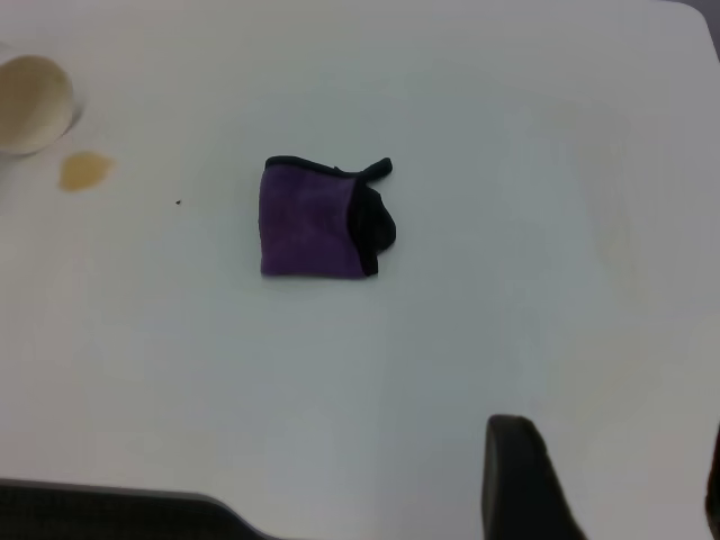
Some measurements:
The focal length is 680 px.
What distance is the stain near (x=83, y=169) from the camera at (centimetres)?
Approximately 60.7 centimetres.
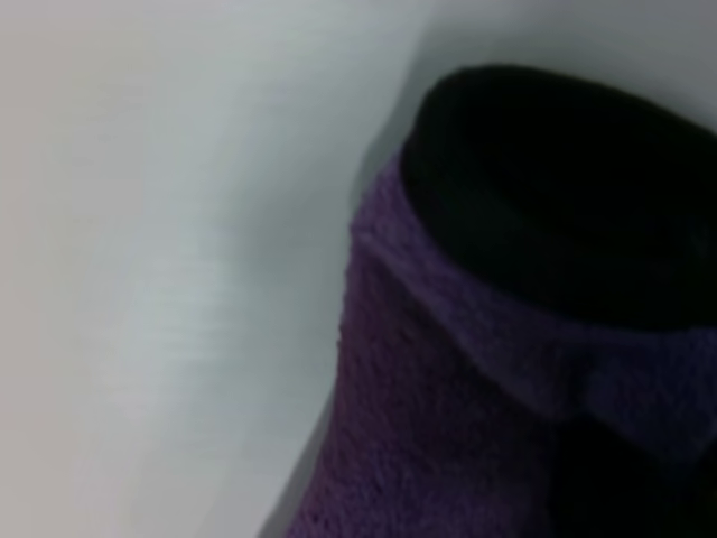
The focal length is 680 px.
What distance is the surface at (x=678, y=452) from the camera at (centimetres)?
Approximately 11.3 centimetres.
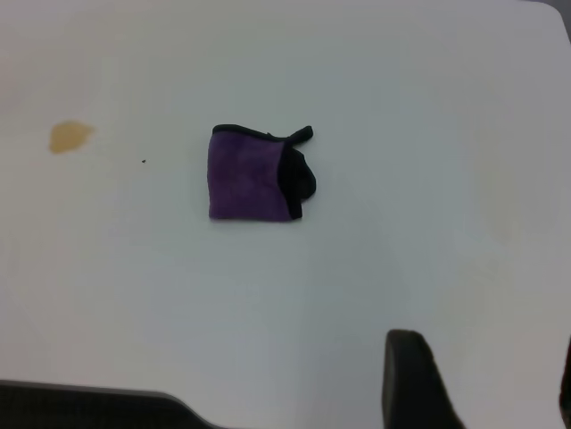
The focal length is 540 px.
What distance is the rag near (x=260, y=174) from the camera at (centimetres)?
Approximately 56.9 centimetres.
